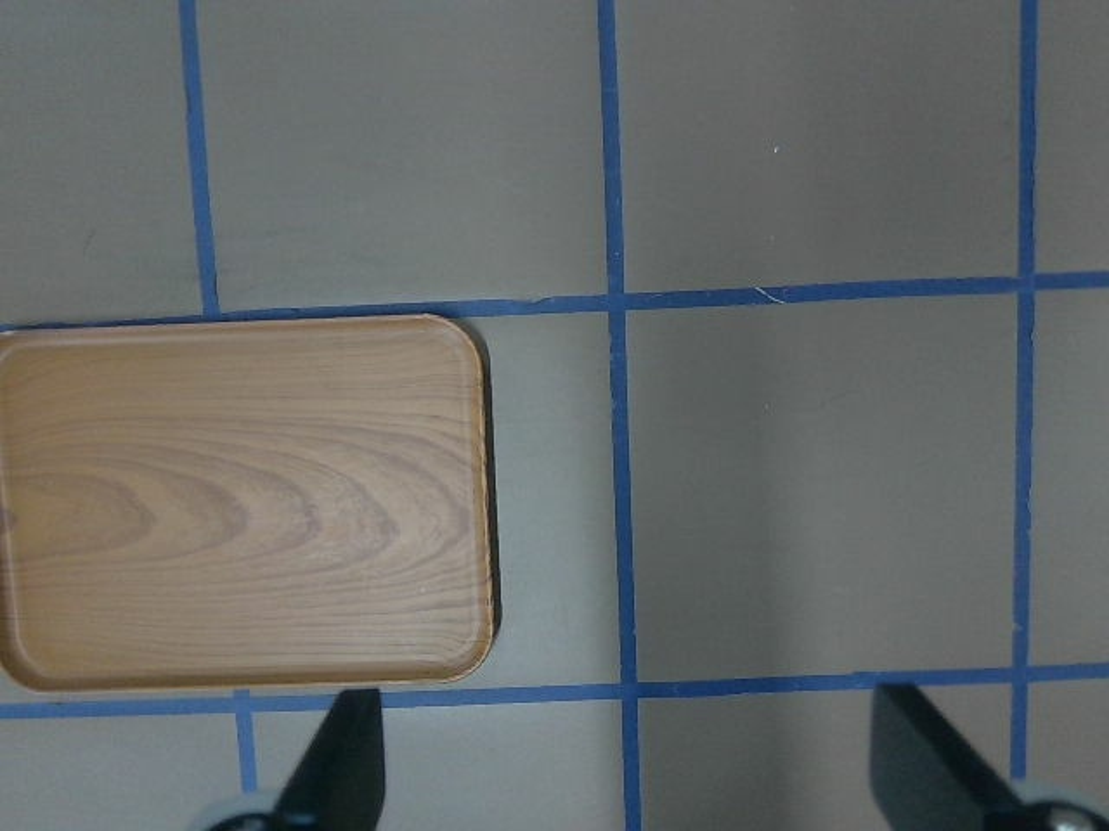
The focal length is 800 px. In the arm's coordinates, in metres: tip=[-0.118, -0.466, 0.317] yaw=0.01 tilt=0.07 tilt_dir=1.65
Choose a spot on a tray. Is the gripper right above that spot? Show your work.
Tray: pixel (245, 502)
Going straight down, the gripper lands at: (586, 486)
Error right in the picture ≈ -0.209 m
Error up in the picture ≈ -0.007 m
Picture right, in the arm's axes = (cos(yaw), sin(yaw)) = (cos(0.01), sin(0.01)) = (1.000, 0.010)
Picture up, in the arm's axes = (-sin(yaw), cos(yaw)) = (-0.010, 1.000)
Move = error right × picture right + error up × picture up = -0.209 × (1.000, 0.010) + (-0.007) × (-0.010, 1.000) = (-0.209, -0.009) m
Target = tip + move = (-0.118, -0.466) + (-0.209, -0.009) = (-0.327, -0.475) m
Distance to move = √((-0.209)² + (-0.009)²) = 0.209 m
Lined up (within 0.02 m)? 0.209 ≥ 0.02, so no
